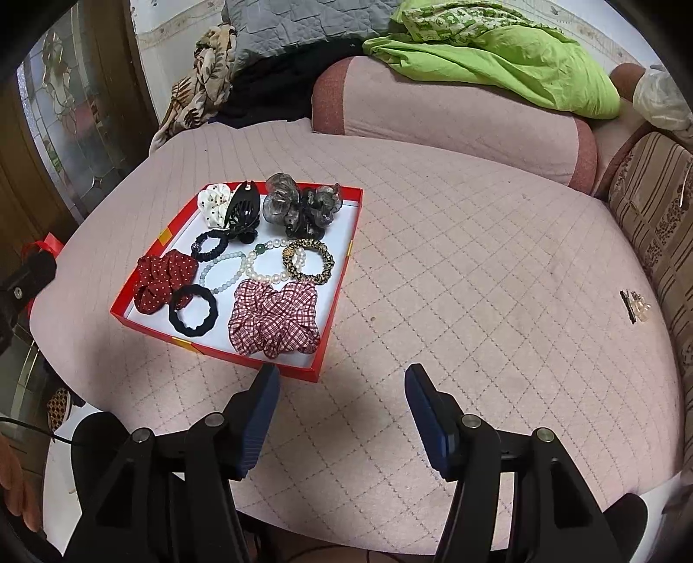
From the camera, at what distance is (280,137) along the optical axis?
55.3 cm

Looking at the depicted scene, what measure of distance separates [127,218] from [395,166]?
0.556m

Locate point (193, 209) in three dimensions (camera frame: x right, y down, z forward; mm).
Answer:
(-237, -142, 360)

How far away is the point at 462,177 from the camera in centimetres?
42.5

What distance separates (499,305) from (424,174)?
284 mm

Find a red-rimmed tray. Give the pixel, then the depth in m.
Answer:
(329, 321), 0.246 m

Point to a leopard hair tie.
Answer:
[309, 262]

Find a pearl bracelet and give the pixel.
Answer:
[264, 269]

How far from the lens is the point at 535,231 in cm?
33.9

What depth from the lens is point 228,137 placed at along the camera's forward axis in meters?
0.561

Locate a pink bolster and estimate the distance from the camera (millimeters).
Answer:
(433, 113), 482 millimeters

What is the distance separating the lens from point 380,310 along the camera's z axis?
266 mm

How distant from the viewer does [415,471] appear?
17.4cm

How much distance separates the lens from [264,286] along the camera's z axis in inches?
9.26

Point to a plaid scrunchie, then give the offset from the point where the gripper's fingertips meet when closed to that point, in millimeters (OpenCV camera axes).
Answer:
[275,318], offset (-58, -19, 94)

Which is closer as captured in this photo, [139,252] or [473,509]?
[473,509]

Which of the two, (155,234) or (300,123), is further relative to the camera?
(300,123)

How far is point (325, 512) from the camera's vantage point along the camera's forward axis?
0.523ft

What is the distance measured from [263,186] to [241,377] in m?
0.292

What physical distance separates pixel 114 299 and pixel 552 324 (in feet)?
1.903

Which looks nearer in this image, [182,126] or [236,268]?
[236,268]

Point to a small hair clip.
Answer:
(635, 305)

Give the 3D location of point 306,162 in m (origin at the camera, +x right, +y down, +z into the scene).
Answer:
(-0.069, -0.261, 0.460)
